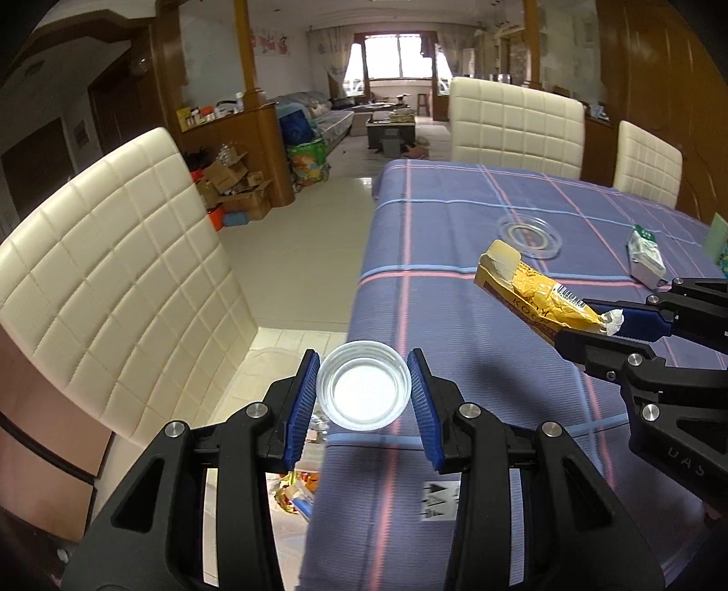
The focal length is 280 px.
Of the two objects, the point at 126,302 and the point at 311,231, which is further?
the point at 311,231

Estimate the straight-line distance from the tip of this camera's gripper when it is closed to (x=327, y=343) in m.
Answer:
0.487

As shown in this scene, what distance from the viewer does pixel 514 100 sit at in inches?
19.83

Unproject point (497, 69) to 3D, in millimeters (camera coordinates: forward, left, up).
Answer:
(2963, -2095, 3486)

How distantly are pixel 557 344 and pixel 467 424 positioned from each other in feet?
0.251

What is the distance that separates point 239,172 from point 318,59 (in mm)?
4397

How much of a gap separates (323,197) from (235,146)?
864 mm

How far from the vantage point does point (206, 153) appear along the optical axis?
180.6 cm

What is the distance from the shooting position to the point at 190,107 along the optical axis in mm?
1692

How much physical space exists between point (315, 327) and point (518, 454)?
3.985 ft

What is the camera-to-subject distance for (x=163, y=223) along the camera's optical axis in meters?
0.343

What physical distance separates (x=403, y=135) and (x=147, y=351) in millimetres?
3214

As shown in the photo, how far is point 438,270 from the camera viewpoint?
27.4cm

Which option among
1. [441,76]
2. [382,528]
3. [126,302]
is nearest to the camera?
[382,528]

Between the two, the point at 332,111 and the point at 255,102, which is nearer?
the point at 255,102

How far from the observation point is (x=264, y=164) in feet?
6.361

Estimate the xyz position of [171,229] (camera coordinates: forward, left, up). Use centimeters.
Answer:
(35.9, 30.1, 9.9)

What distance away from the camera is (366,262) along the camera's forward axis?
0.312 meters

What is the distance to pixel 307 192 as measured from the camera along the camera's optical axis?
236.0 cm

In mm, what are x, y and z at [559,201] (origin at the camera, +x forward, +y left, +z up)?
(386, -345, 159)

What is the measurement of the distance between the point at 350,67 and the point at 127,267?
6035 millimetres

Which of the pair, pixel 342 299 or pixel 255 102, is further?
pixel 255 102

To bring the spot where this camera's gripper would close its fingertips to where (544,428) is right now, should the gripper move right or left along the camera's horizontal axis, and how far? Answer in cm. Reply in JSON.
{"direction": "right", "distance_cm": 5.3}

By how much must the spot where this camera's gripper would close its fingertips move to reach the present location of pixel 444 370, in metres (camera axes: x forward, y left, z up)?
(0.062, -0.060, -0.022)

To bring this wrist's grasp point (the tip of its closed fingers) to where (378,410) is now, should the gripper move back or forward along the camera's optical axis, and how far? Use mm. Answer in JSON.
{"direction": "back", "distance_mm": 22}

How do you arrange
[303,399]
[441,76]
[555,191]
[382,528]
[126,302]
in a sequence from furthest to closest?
[441,76]
[555,191]
[126,302]
[382,528]
[303,399]

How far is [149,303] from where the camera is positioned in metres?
0.327
